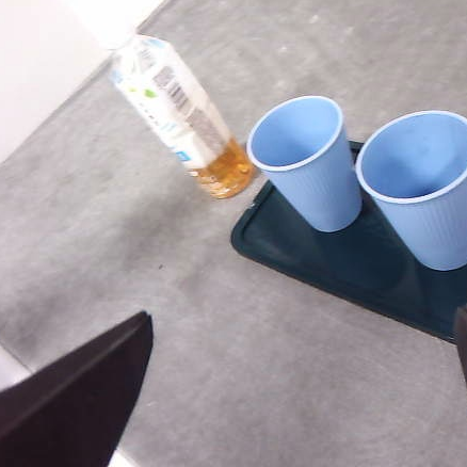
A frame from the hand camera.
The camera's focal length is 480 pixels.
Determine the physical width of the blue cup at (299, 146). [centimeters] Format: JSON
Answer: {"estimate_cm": 7}
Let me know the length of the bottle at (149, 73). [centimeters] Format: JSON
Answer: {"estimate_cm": 19}
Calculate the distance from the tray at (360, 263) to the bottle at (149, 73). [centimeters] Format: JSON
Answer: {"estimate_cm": 24}
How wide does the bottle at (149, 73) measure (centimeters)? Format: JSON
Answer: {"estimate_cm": 6}
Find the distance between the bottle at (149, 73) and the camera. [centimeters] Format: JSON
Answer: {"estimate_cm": 41}
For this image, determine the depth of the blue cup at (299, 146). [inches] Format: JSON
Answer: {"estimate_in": 17}
